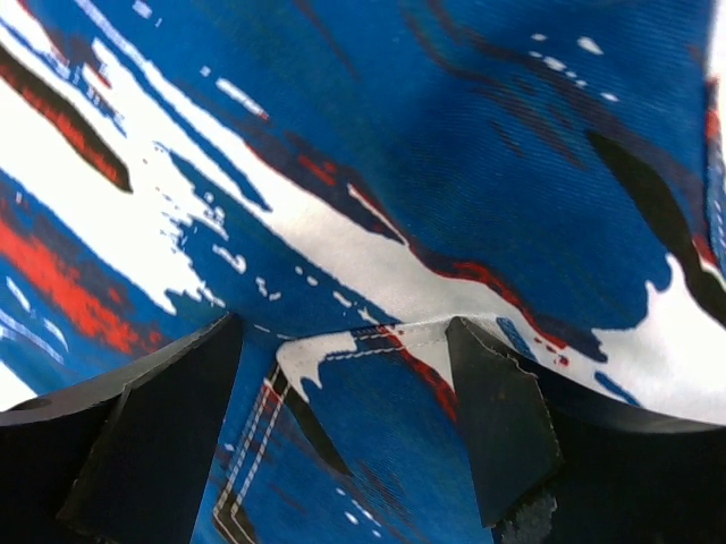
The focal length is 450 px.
[INFO] the fabric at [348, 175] along-axis offset from the jaw tips: 1.4 centimetres
[INFO] L/R offset from the fingertips to the fabric: right: 0.3 centimetres
